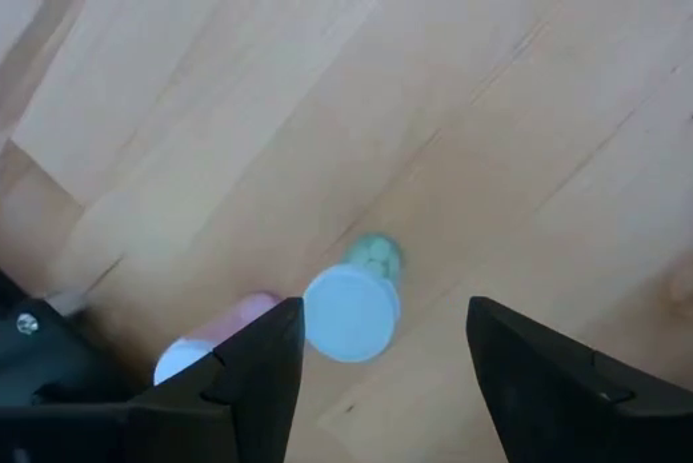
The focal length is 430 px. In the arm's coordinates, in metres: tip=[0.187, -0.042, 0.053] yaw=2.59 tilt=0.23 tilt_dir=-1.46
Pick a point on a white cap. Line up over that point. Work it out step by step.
White cap: at (353, 308)
Where the gripper would land: (384, 311)
Gap right in the image ≈ -0.008 m
Gap up in the image ≈ 0.001 m
Image right, in the arm's axes = (cos(yaw), sin(yaw)) = (cos(2.59), sin(2.59)) = (-0.852, 0.524)
Image up, in the arm's axes = (-sin(yaw), cos(yaw)) = (-0.524, -0.852)
Move = gap right × image right + gap up × image up = -0.008 × (-0.852, 0.524) + 0.001 × (-0.524, -0.852) = (0.006, -0.005) m
New position = tip + move = (0.187, -0.042) + (0.006, -0.005) = (0.193, -0.047) m
Distance to move = √(0.006² + (-0.005)²) = 0.008 m
Lined up before moving (within 0.02 m)? 0.008 < 0.02, so yes
